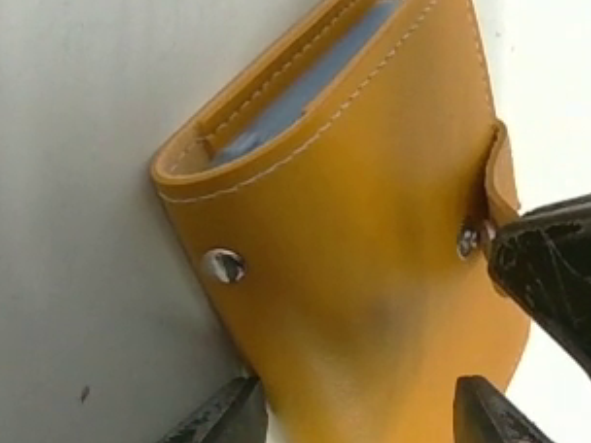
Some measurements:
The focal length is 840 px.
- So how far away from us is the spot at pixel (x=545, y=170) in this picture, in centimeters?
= 24.2
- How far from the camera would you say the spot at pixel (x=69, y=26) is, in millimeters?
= 114
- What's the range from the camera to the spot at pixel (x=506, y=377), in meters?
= 0.196
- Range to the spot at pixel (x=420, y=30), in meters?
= 0.144
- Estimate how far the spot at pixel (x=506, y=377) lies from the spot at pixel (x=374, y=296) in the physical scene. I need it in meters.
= 0.069
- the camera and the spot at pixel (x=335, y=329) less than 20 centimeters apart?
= yes
